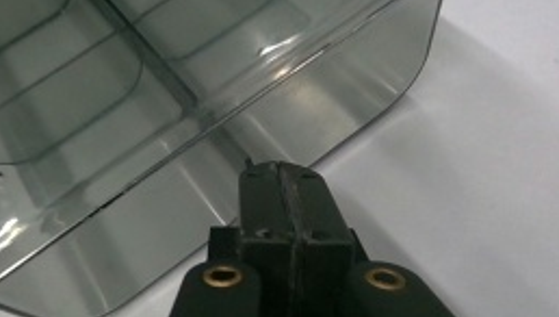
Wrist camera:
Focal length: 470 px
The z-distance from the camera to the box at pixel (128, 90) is 159 millimetres.
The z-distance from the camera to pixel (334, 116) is 128 millimetres.
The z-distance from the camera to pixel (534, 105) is 140 millimetres.
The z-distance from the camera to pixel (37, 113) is 159 millimetres.
